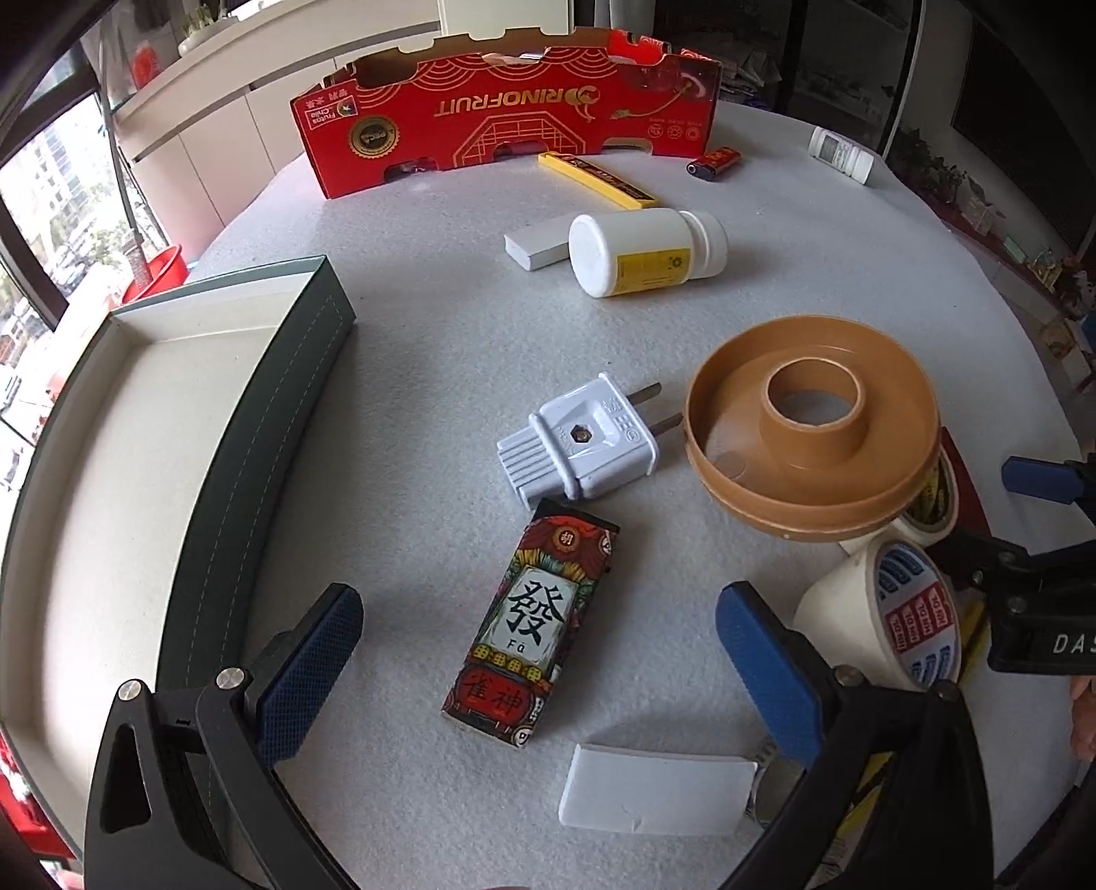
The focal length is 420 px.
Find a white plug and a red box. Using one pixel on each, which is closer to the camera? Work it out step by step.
White plug: at (588, 443), depth ≈ 11.6 cm
Red box: at (416, 131), depth ≈ 20.2 cm
Compare the depths: 11.6 < 20.2
Closer to the camera: white plug
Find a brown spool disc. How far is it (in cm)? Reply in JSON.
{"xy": [805, 461], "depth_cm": 9.8}
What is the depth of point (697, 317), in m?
0.160
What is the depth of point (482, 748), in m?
0.095
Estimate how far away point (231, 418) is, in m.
0.099
